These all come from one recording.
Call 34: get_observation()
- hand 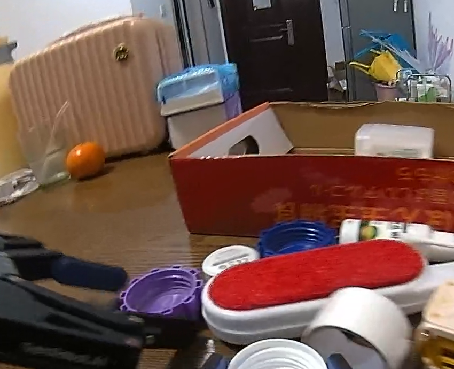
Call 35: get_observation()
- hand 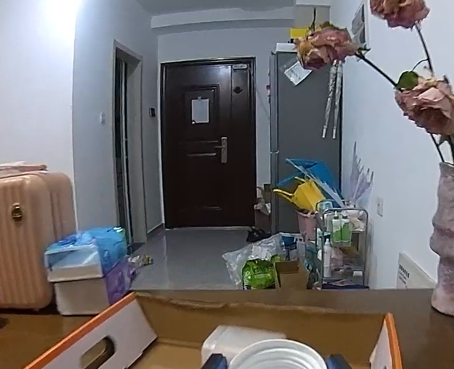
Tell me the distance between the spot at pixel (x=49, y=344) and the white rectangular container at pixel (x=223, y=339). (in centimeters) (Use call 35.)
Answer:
Estimated: 27 cm.
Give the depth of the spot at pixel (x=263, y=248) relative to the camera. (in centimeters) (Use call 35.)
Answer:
The camera is 285 cm from the spot at pixel (x=263, y=248).
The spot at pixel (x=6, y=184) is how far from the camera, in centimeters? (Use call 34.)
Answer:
It's 64 cm away.
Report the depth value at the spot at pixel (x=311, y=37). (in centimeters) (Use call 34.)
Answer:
The spot at pixel (x=311, y=37) sits about 457 cm away.
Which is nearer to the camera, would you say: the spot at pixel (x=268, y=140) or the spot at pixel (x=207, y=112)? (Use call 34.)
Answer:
The spot at pixel (x=268, y=140) sits closer.
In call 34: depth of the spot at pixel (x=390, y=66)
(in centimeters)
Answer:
I'd say 249 cm.
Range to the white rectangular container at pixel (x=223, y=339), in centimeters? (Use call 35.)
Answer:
43 cm from the camera.
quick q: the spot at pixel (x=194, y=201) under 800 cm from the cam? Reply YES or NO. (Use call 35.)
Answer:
YES
